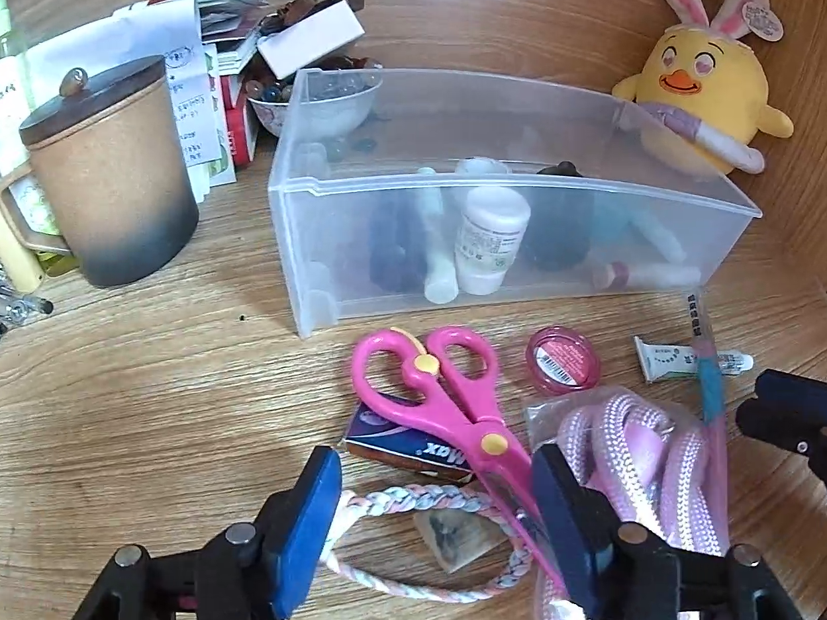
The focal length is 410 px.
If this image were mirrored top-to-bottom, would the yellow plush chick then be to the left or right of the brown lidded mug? right
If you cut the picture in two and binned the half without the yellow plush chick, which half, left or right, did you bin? left
